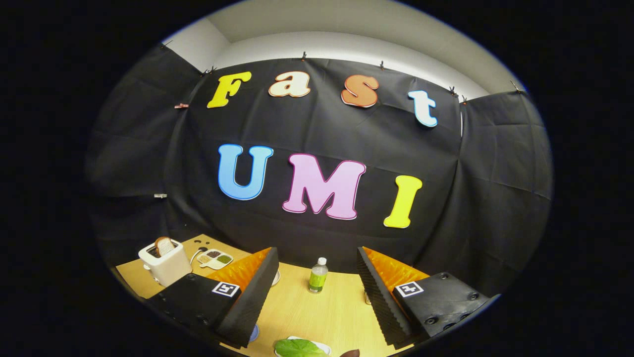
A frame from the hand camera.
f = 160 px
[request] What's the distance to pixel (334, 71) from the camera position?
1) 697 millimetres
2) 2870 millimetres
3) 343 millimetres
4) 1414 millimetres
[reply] 1
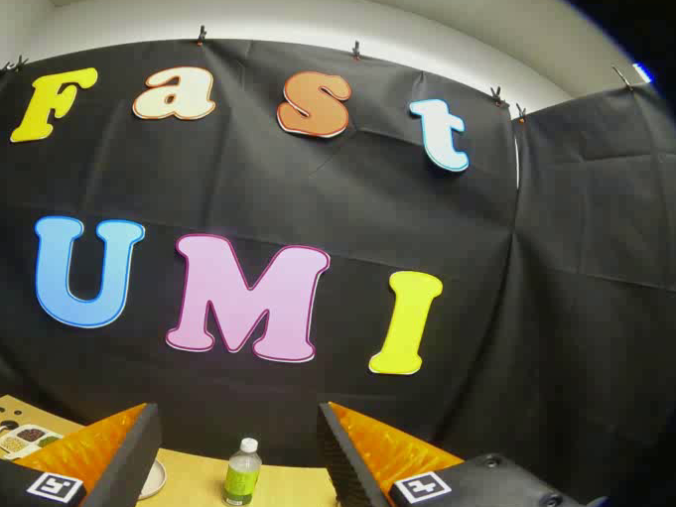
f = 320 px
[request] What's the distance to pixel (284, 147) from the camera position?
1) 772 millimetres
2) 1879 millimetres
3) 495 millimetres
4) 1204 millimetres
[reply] 1
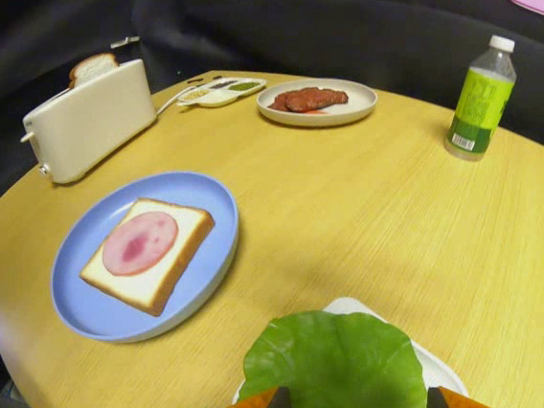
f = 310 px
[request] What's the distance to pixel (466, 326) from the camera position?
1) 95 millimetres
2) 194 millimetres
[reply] 2
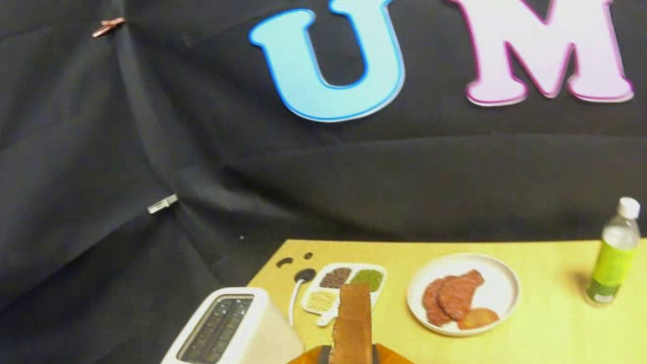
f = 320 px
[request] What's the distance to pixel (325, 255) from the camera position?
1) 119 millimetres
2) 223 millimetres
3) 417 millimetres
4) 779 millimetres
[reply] 4
